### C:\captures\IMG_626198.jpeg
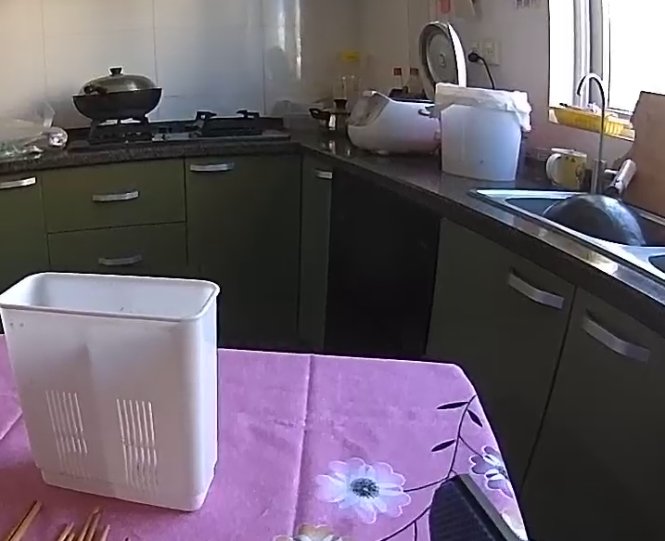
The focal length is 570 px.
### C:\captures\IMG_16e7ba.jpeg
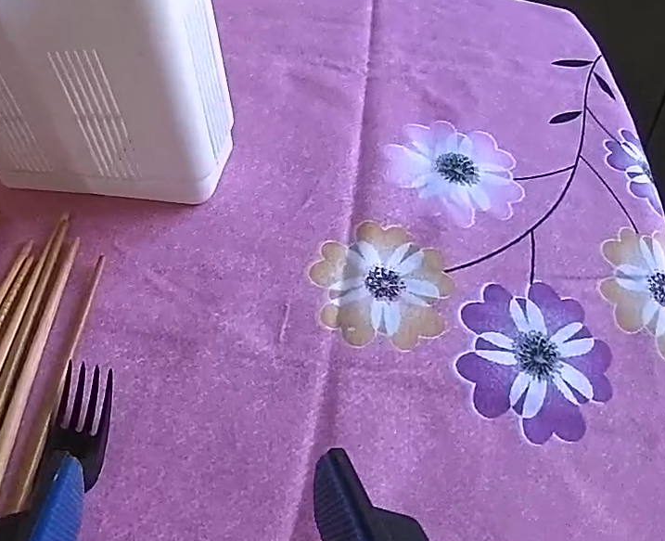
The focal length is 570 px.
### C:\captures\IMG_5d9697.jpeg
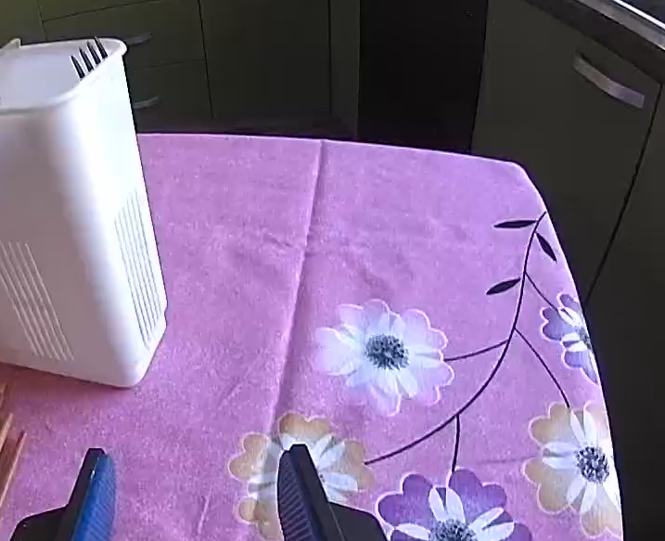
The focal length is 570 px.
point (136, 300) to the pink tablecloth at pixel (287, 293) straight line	0.3 ft.
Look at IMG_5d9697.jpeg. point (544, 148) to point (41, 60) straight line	2.5 ft.
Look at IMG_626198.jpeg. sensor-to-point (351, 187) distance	5.1 ft.
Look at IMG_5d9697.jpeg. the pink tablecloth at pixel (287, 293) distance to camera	1.1 ft.
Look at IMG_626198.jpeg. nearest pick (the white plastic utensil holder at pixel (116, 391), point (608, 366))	The white plastic utensil holder at pixel (116, 391).
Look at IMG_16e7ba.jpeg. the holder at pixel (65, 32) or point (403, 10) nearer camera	The holder at pixel (65, 32).
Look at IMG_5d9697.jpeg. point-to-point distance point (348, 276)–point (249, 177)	0.4 ft.
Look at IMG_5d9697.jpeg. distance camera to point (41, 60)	0.7 ft.
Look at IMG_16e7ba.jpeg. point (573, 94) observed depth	1.1 ft.
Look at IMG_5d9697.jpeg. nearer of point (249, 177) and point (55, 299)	Point (55, 299).
